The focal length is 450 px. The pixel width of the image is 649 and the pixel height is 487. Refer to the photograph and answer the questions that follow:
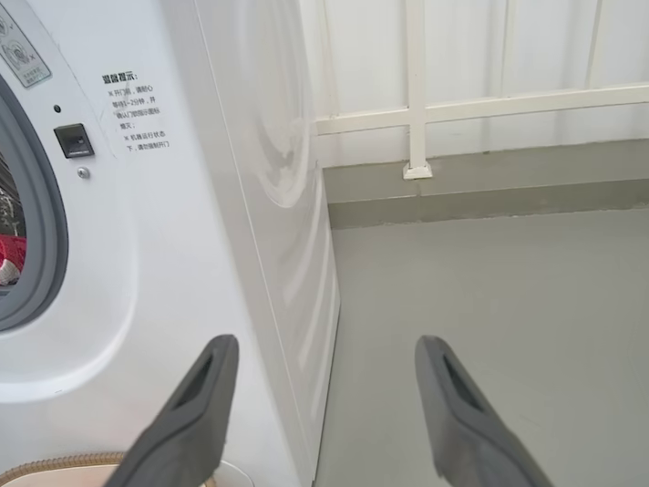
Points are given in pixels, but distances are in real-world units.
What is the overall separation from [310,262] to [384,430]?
249 mm

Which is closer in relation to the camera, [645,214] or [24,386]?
[24,386]

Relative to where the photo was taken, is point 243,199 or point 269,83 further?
point 269,83

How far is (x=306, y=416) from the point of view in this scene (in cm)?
51.0

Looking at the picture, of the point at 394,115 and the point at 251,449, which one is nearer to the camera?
the point at 251,449

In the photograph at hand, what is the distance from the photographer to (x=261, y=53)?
406 millimetres

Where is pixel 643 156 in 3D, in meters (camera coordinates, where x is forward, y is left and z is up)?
(1.042, -0.728, 0.199)

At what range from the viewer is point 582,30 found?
99.9 cm

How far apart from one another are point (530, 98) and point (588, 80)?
0.470 feet

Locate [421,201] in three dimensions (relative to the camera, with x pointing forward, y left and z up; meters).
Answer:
(1.031, -0.220, 0.095)

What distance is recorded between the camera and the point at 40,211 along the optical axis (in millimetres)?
338

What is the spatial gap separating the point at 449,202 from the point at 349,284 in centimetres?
32.1

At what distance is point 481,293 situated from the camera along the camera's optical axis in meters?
0.808

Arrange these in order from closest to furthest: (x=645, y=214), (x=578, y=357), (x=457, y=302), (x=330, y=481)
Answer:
(x=330, y=481), (x=578, y=357), (x=457, y=302), (x=645, y=214)

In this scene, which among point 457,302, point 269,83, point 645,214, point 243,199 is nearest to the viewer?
point 243,199

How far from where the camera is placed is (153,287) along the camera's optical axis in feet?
1.115

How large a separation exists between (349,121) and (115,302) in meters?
0.809

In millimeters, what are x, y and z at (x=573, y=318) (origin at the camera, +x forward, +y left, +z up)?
(717, -399, -121)

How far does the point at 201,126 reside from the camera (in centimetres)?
28.5

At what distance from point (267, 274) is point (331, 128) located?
0.757 metres

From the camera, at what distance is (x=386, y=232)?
1.041 meters

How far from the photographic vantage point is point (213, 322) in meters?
0.350

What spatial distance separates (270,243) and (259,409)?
6.02 inches
